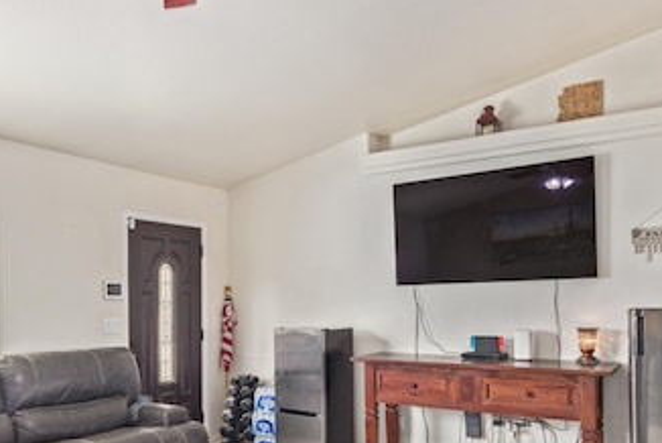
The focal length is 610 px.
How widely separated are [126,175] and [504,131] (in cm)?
297

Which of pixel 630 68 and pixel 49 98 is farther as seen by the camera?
pixel 630 68

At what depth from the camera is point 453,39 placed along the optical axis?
3.90m

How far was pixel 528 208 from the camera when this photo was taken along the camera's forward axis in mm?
4342

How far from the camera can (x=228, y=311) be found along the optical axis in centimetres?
568

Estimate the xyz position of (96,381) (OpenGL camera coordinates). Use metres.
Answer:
(-1.62, -1.09, -3.90)

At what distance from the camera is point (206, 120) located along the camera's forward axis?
4.39 m

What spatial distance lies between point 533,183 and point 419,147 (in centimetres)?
93

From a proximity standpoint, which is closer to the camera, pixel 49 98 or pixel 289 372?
pixel 49 98

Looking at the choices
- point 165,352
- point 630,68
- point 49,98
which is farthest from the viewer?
point 165,352

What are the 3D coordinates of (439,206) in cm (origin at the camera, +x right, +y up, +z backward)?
(77, 9, -467)

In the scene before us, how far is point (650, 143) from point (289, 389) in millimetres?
2980

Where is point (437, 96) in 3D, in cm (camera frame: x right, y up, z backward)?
(74, 88, -470)

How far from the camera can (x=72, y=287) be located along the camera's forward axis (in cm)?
436

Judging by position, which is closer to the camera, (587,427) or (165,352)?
(587,427)

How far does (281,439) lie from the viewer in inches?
186

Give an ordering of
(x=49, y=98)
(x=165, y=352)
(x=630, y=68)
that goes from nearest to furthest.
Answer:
(x=49, y=98)
(x=630, y=68)
(x=165, y=352)

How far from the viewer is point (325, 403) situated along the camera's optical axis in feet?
15.0

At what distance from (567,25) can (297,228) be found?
2600 millimetres

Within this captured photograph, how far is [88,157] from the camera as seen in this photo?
182 inches

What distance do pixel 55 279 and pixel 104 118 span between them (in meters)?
1.23

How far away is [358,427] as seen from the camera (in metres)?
4.99

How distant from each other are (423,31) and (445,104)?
1221 mm
